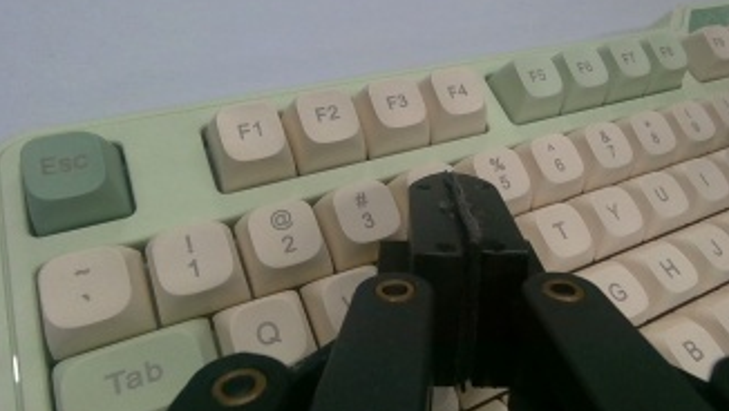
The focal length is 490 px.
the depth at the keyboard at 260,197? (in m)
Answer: 0.114
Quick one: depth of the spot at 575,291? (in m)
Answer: 0.070
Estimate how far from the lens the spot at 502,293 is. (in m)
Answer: 0.075
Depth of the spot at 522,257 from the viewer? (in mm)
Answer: 74
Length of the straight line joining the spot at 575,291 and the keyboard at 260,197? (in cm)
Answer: 7.2
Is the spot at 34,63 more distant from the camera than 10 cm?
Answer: Yes.
